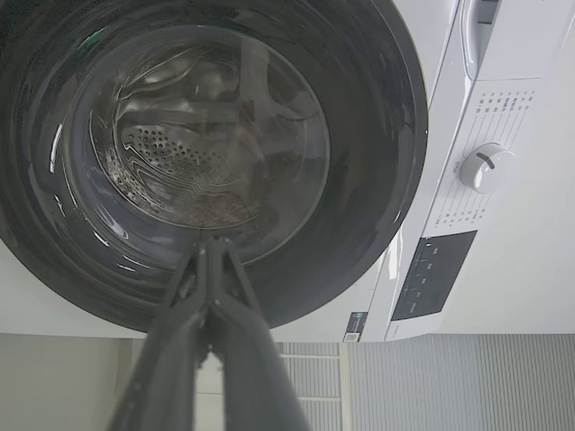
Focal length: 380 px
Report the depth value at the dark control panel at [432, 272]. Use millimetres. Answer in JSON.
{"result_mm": 579}
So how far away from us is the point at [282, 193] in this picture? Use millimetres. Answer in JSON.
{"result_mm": 495}
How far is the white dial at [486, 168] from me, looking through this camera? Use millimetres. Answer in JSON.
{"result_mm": 482}
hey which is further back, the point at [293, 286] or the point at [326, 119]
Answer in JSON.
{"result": "point at [293, 286]"}
